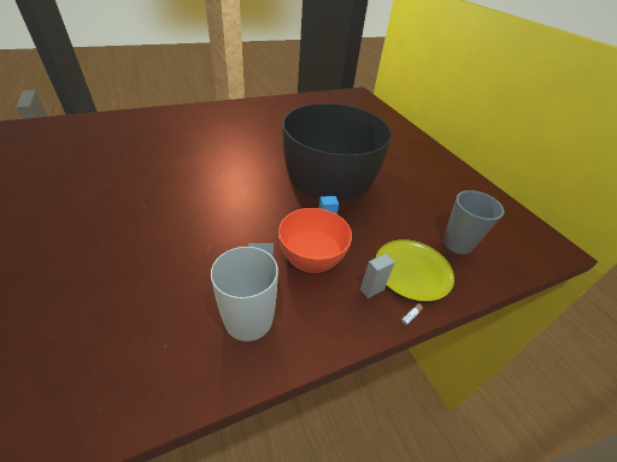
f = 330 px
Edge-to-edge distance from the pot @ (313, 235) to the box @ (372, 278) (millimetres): 47
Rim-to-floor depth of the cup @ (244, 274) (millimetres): 108
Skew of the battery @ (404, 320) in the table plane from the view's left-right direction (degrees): 43
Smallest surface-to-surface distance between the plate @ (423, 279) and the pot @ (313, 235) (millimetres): 55
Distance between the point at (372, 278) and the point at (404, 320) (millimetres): 78
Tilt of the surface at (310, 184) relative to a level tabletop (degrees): 78
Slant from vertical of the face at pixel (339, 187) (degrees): 10
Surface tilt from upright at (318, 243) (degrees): 90
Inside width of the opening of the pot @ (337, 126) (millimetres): 223
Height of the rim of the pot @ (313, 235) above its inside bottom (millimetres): 45
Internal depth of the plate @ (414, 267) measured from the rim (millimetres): 8
